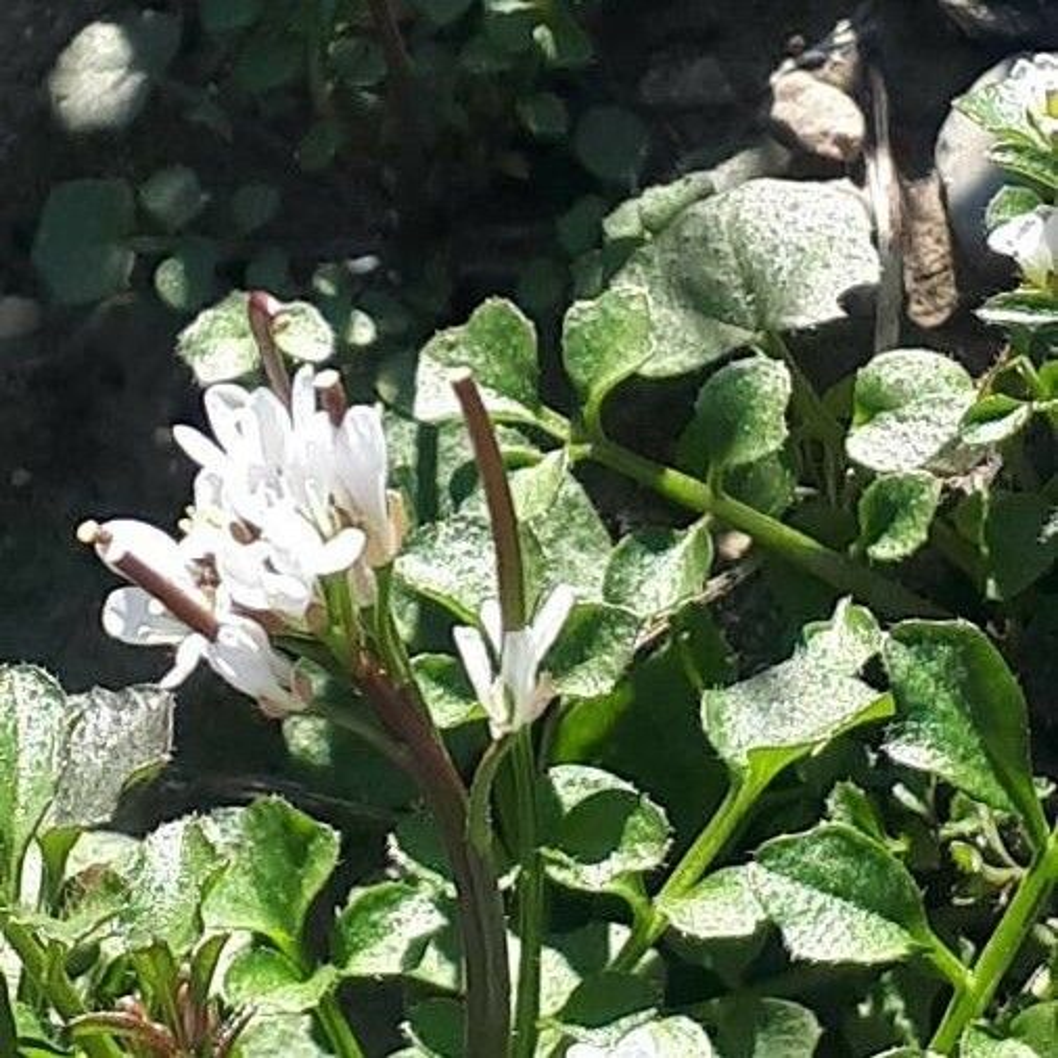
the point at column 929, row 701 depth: 7.2 in
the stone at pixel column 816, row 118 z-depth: 9.2 in
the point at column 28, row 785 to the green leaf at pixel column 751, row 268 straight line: 2.1 in
